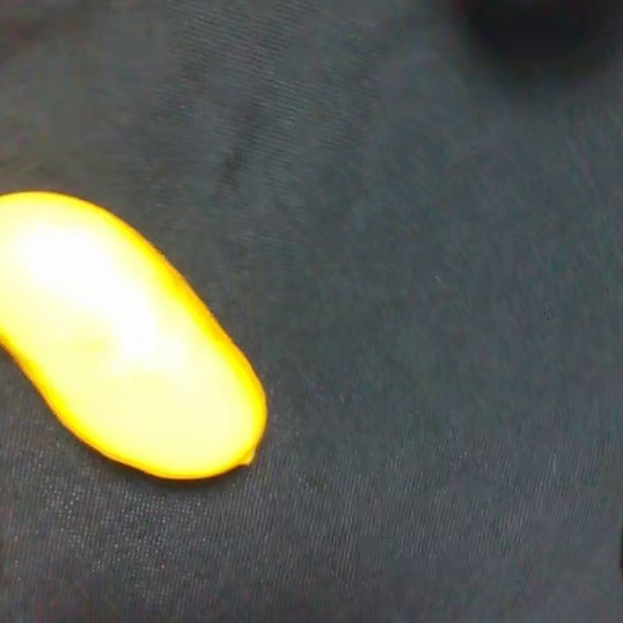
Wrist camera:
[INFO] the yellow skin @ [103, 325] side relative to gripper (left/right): Left.
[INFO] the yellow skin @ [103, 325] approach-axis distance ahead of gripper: 13.4 cm.
